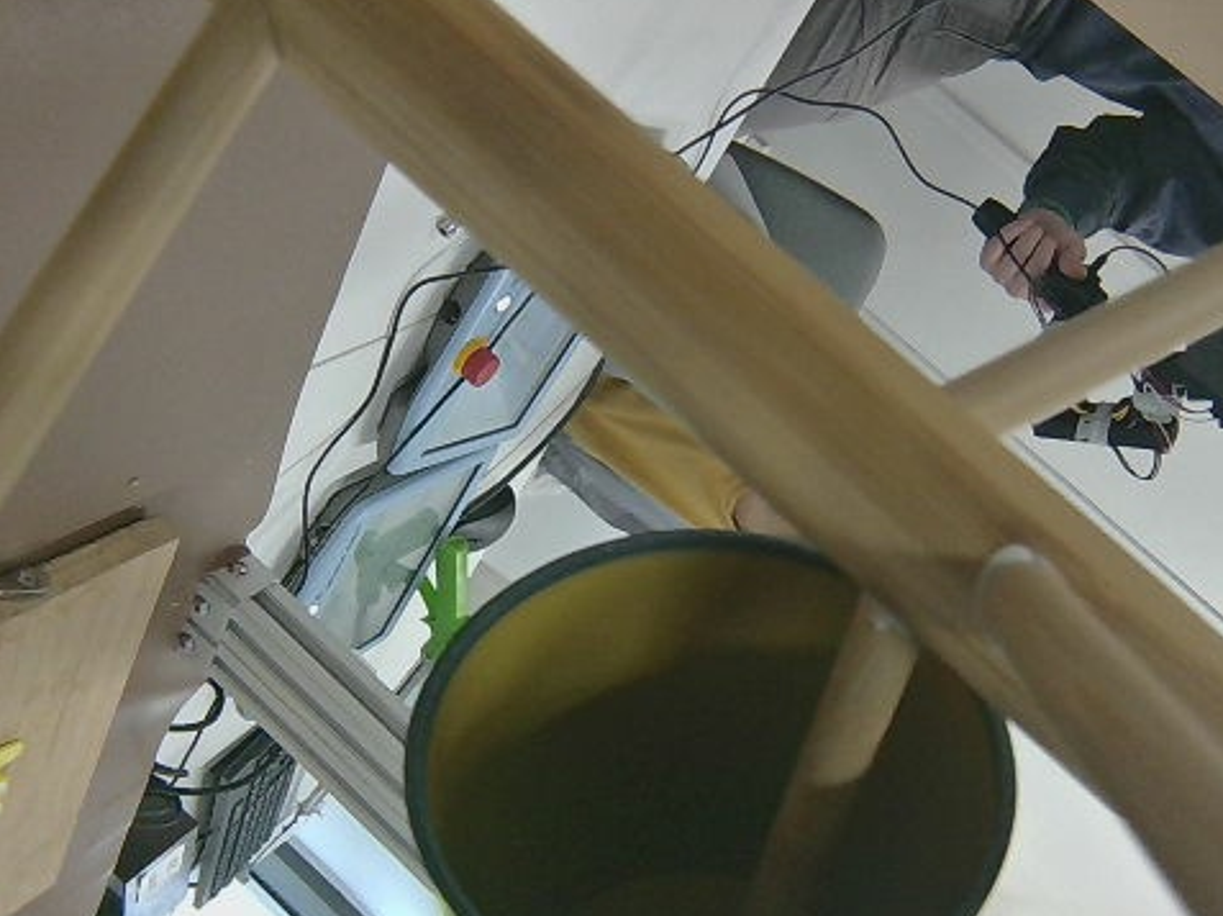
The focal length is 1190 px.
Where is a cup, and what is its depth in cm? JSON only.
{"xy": [611, 724], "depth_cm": 19.0}
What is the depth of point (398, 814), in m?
0.590
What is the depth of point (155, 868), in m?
1.073
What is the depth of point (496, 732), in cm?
17.6
